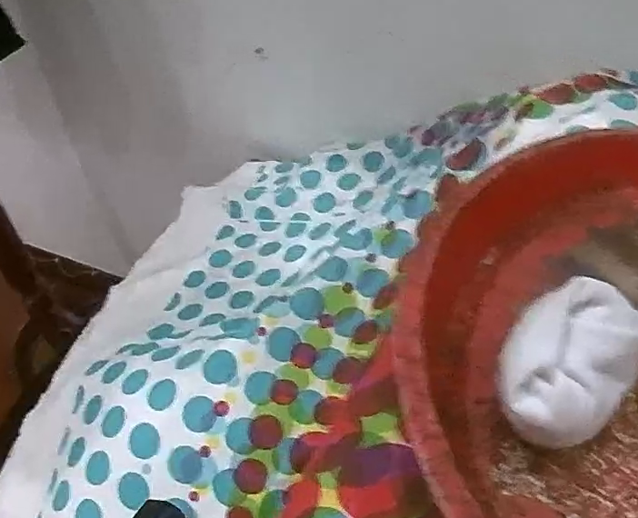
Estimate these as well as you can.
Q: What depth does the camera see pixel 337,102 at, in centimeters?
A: I'd estimate 58.8 centimeters.
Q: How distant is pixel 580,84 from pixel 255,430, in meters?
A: Looks like 0.329 meters.
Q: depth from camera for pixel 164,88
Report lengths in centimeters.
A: Roughly 71.9 centimeters.
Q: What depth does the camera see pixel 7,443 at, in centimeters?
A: 43.3 centimeters from the camera.
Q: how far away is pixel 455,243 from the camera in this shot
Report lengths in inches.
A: The depth is 9.6 inches.
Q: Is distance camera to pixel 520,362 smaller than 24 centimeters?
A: yes
